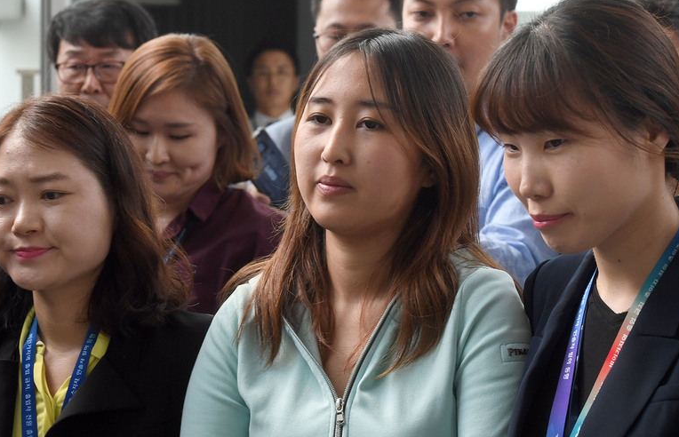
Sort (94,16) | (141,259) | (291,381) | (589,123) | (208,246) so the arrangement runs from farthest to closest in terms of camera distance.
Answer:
(94,16) > (208,246) > (141,259) > (291,381) > (589,123)

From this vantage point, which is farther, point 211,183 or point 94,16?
point 94,16

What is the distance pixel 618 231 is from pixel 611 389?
26cm

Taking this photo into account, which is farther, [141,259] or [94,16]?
[94,16]

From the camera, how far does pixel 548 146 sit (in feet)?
4.73

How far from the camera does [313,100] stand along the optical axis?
1742 mm

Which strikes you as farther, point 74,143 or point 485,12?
point 485,12

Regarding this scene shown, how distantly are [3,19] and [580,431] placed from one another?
4115 mm

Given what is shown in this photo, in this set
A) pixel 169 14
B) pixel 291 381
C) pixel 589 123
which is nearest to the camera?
pixel 589 123

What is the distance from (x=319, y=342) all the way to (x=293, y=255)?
22 cm

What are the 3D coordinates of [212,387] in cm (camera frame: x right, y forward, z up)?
(-25, 174, -33)

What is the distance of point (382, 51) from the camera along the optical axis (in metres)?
1.73

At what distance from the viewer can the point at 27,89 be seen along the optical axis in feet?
15.2

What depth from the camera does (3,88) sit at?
4.71 metres

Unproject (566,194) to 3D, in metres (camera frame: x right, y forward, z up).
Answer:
(0.36, 1.40, 0.04)

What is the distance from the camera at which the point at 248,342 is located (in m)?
1.74

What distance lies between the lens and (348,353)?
170 centimetres

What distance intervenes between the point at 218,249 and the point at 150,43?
2.24ft

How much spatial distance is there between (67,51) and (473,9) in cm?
151

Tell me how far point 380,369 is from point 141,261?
2.11 ft

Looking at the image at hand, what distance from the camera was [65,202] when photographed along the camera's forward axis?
187cm

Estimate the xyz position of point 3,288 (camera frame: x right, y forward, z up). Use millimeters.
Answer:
(-749, 1994, -156)

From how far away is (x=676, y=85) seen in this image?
145cm
